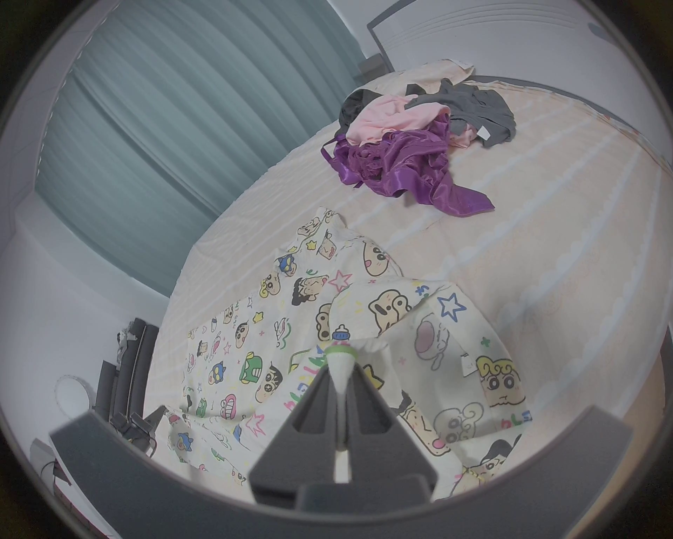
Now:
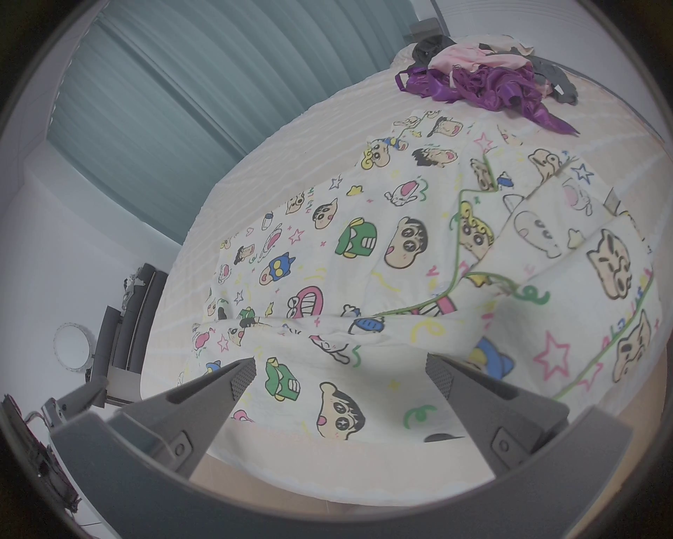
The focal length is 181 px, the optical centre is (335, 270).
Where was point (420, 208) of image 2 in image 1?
[280, 355]
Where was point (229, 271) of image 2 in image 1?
[194, 361]
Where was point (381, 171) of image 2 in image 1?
[274, 298]
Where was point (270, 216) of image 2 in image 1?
[215, 321]
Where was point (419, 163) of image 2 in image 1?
[293, 300]
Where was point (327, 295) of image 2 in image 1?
[237, 404]
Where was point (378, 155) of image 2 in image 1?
[271, 285]
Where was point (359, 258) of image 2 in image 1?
[250, 383]
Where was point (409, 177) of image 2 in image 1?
[287, 312]
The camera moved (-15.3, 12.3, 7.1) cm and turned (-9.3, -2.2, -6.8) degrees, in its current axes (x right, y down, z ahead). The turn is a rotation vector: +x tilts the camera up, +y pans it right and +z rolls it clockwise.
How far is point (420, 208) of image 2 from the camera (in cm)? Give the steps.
Match in image 1: (280, 355)
Lens distortion: too large to triangulate
Depth ~ 15.8 cm
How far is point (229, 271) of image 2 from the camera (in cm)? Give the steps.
Match in image 1: (194, 361)
Lens distortion: too large to triangulate
Depth ~ 32.3 cm
